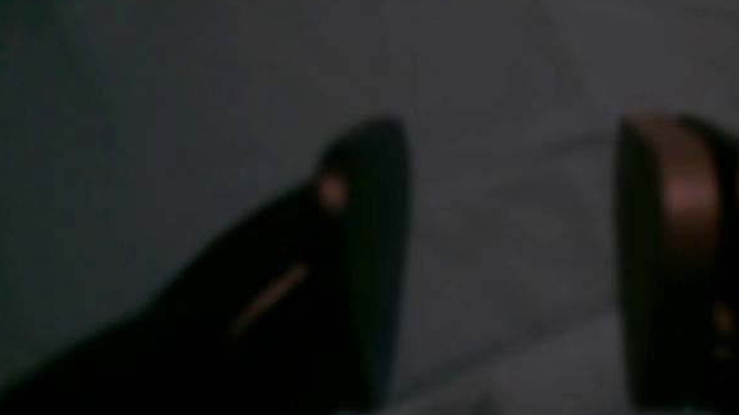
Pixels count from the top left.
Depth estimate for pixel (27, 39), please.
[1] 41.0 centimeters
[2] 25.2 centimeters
[2] 25.2 centimeters

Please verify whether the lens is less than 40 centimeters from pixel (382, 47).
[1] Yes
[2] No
[1] Yes

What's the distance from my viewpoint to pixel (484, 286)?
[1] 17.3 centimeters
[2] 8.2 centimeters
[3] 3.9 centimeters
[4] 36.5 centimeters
[1] 17.3 centimeters

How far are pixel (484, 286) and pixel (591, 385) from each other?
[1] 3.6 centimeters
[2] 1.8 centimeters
[1] 3.6 centimeters

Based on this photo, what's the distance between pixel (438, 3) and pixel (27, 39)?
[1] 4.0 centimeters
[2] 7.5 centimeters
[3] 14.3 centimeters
[3] 14.3 centimeters

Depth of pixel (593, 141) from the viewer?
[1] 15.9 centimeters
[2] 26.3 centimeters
[1] 15.9 centimeters

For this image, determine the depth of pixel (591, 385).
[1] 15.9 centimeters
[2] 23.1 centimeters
[1] 15.9 centimeters

